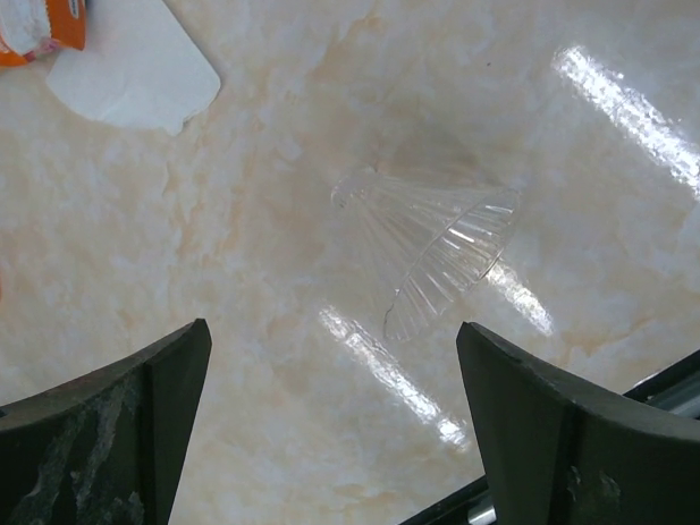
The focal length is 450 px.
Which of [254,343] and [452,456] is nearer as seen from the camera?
[452,456]

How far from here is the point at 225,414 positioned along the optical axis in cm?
37.2

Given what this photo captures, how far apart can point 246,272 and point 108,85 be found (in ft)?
0.530

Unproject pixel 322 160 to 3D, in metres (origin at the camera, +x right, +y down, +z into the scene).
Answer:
(-0.017, -0.063, 0.275)

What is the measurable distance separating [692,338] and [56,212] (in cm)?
45.9

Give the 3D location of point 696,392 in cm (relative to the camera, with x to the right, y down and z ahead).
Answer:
(18.6, 7.0, 23.7)

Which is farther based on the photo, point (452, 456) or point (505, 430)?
point (452, 456)

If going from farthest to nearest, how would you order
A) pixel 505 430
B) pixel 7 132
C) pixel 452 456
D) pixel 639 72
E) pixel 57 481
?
pixel 7 132 > pixel 452 456 > pixel 639 72 > pixel 505 430 > pixel 57 481

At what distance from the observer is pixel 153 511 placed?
0.332 feet

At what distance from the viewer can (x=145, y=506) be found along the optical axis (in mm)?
97

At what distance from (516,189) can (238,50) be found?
0.186m

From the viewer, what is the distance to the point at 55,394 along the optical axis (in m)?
0.083

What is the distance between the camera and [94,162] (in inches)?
13.41

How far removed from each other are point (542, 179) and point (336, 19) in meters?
0.143

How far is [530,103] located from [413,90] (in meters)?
0.061

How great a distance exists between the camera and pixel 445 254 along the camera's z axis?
0.265 m

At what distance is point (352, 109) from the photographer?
0.852 ft

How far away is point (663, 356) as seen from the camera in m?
0.240

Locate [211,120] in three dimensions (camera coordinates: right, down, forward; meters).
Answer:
(-0.092, -0.094, 0.294)

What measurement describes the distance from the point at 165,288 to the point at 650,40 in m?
0.344

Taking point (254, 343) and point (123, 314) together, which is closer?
point (254, 343)

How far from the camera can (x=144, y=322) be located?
0.373 m

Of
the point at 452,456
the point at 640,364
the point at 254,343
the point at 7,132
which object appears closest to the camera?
the point at 640,364
